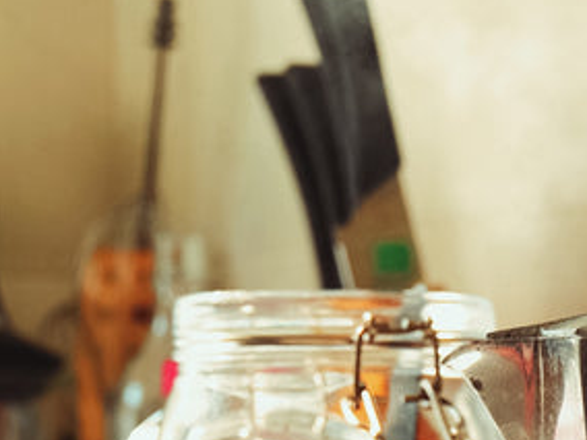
From the image, estimate how long the jar rim at column 317, row 317 really is. No need to be exact.

9 cm

What's the distance from my viewpoint to the jar rim at column 317, row 317? No need to be exact.

92 cm

